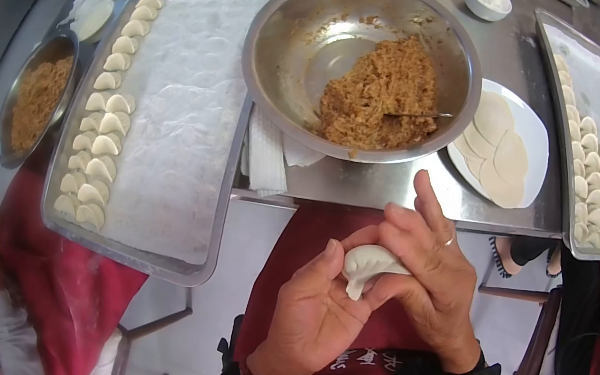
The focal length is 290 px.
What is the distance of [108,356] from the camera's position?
18.41 inches

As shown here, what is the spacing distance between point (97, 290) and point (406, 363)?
495 millimetres

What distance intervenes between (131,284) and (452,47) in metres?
0.72

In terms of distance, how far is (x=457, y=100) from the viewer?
0.30 metres

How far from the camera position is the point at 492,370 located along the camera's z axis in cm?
20.3

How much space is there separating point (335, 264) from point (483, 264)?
3.132 ft

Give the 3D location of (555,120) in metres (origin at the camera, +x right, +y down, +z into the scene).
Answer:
(0.448, -0.118, 0.355)

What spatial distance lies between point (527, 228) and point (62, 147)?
2.476ft

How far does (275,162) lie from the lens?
0.35 m

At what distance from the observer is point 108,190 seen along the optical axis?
367 mm

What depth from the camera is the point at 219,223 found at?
307mm

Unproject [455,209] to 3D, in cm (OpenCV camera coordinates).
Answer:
(22.6, 3.2, 38.2)

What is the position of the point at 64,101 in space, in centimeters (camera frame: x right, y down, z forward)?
(-40.7, -14.5, 36.1)

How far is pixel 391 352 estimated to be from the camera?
308mm

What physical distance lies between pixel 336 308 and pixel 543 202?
1.179 feet

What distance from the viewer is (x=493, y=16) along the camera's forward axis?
377mm

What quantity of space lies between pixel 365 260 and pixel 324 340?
82mm

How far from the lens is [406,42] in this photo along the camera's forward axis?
36.3 centimetres
